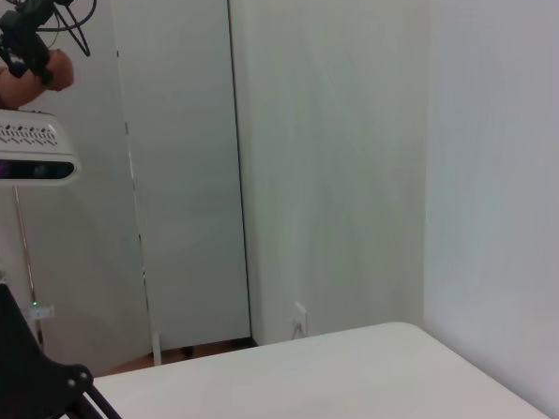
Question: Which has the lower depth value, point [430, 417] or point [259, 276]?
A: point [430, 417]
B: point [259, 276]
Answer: A

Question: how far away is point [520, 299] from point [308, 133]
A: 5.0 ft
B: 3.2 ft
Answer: B

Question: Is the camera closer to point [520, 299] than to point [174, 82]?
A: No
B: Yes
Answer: B

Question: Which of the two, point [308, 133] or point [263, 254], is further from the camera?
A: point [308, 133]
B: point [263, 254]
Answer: B

